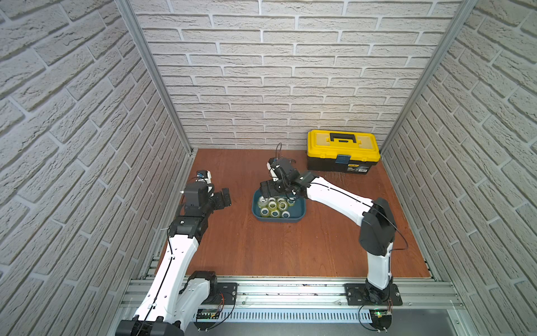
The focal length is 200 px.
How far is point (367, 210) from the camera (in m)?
0.506
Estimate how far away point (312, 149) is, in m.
1.012
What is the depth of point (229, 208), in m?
0.987
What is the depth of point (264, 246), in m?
0.869
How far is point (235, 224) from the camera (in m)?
0.937
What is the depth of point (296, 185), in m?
0.629
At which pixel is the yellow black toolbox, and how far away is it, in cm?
(354, 152), 100.4 cm
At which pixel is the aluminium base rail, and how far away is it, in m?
(310, 296), 0.769 m
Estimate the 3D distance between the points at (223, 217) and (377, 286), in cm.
66.5
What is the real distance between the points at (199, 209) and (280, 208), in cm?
46.0
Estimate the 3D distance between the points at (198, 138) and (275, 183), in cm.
67.6
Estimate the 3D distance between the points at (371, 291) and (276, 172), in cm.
49.8
